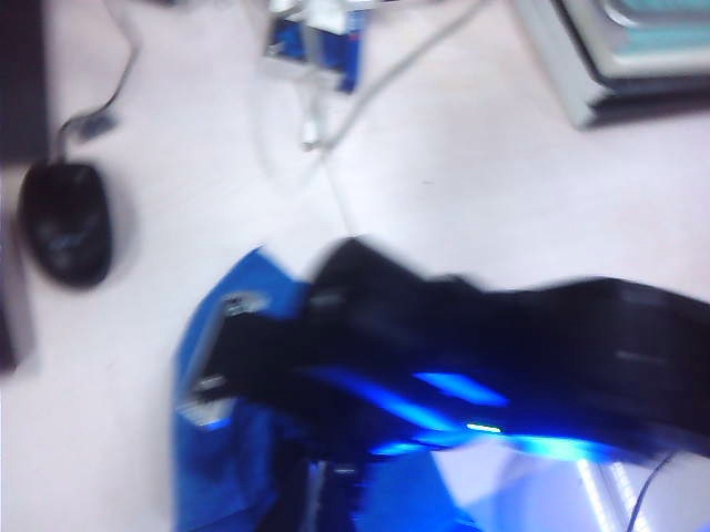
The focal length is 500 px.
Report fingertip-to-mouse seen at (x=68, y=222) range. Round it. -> ~36 cm
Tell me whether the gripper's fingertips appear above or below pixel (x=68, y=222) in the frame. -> below
